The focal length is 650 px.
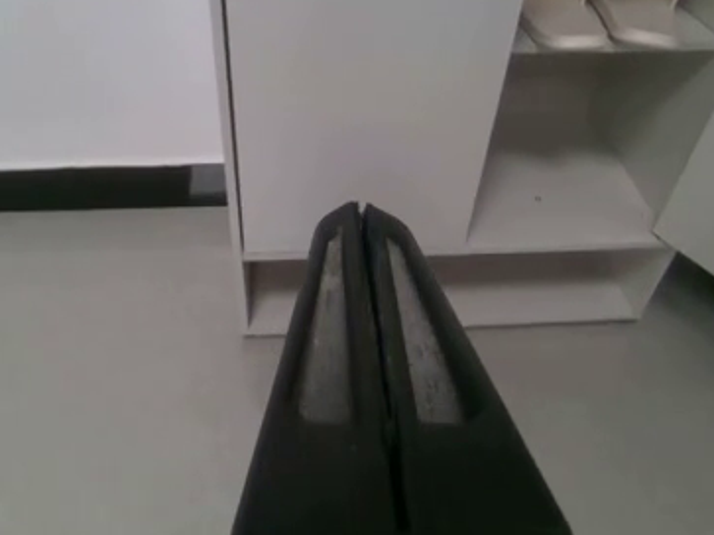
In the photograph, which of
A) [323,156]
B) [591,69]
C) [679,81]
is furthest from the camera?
[591,69]

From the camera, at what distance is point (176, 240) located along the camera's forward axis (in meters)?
0.93

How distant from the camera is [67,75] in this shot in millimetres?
814

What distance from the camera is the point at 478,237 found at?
30.11 inches

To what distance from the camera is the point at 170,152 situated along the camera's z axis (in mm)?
919

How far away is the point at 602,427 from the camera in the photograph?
77.4cm

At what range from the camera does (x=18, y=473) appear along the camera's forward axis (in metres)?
0.67

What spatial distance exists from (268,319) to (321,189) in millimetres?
232

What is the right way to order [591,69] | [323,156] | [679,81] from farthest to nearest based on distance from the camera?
1. [591,69]
2. [679,81]
3. [323,156]

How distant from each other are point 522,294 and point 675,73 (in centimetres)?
31.8

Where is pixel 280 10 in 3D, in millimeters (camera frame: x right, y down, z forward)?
(-62, -205, 508)

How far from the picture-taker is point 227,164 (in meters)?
0.60

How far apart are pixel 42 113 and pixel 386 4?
1.821 ft

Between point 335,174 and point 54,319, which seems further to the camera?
point 54,319

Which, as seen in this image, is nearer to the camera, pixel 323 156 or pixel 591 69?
pixel 323 156

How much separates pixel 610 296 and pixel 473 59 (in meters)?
0.46

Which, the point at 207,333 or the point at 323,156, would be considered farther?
the point at 207,333

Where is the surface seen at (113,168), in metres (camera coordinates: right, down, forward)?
(-0.356, -0.145, 0.916)

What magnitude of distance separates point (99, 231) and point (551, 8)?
66.4 cm

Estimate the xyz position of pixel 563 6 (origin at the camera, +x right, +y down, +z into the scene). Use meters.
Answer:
(0.211, -0.269, 0.676)

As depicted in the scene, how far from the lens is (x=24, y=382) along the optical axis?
0.75m

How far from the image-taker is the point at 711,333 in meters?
0.89

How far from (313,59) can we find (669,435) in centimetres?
58.6
